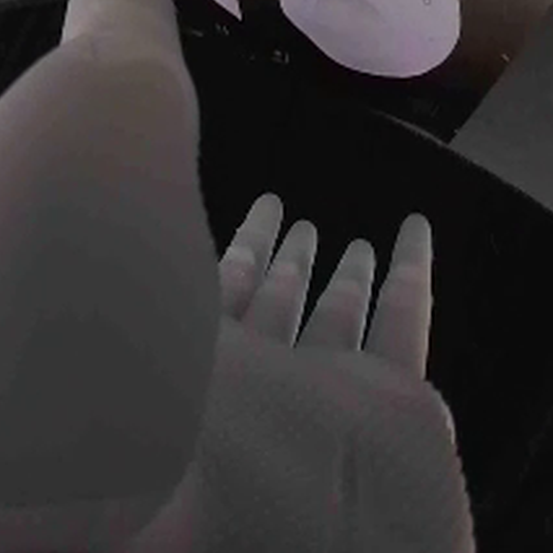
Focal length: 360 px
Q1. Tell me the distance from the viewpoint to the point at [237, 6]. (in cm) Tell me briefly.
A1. Its depth is about 17.8 cm.

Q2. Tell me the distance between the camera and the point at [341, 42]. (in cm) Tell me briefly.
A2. Estimated at 17.5 cm.

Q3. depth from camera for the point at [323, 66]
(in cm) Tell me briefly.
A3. 20.1 cm or so.

